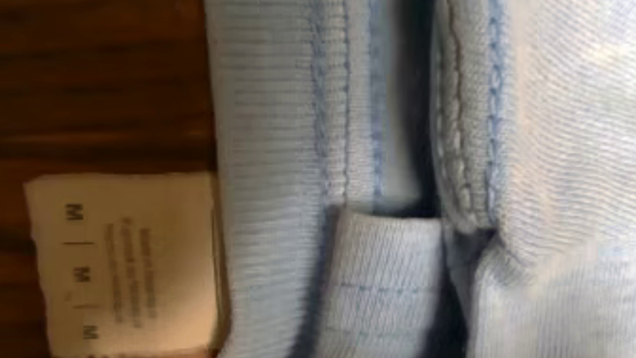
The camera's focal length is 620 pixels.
The span of the tag near <122, 264> from edge to edge is 24 mm.
Seen from the camera, the tag near <122, 264> lies at a depth of 85 mm.
